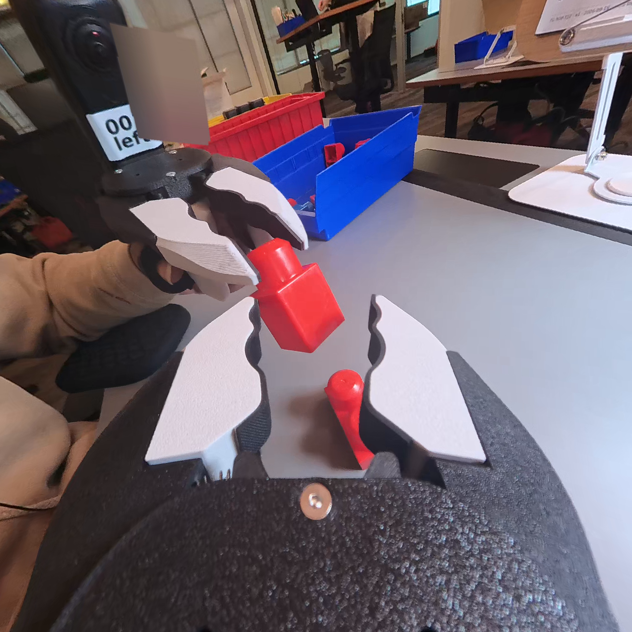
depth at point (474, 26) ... 147.7in.
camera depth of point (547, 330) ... 8.8in.
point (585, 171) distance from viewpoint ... 14.0in.
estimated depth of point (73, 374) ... 12.8in.
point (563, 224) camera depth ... 12.2in.
